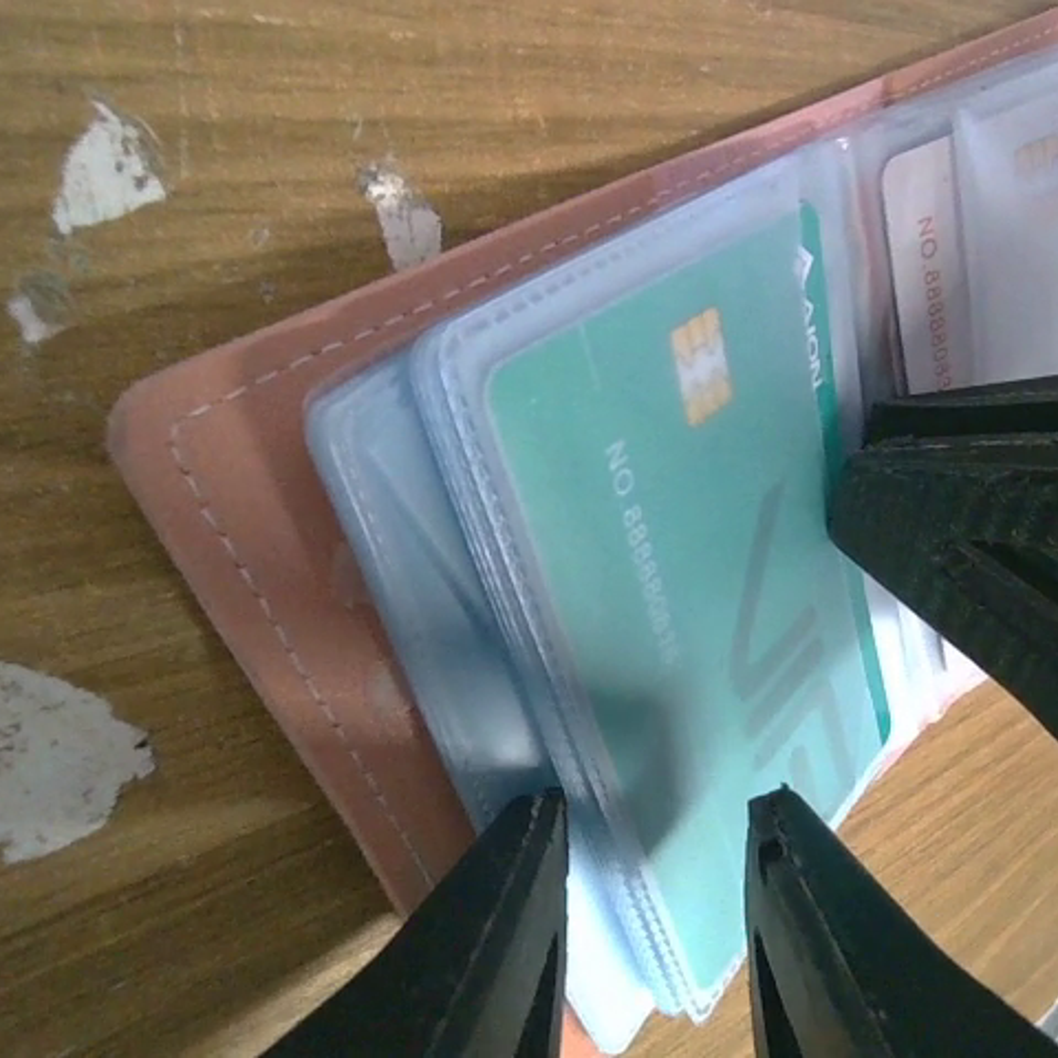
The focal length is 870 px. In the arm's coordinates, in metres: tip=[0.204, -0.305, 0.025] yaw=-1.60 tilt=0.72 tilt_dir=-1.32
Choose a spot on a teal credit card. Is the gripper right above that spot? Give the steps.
Teal credit card: pixel (668, 441)
Spot straight below the gripper: (636, 834)
Error right in the image ≈ 0.005 m
Error up in the image ≈ 0.044 m
Image right, in the arm's axes = (cos(yaw), sin(yaw)) = (cos(-1.60), sin(-1.60)) = (-0.029, -1.000)
Image up, in the arm's axes = (-sin(yaw), cos(yaw)) = (1.000, -0.029)
Move = error right × image right + error up × image up = 0.005 × (-0.029, -1.000) + 0.044 × (1.000, -0.029) = (0.044, -0.006) m
New position = tip + move = (0.204, -0.305) + (0.044, -0.006) = (0.248, -0.311) m
Length of the move = √(0.044² + (-0.006)²) = 0.044 m
Lined up (within 0.02 m)? 0.044 ≥ 0.02, so no
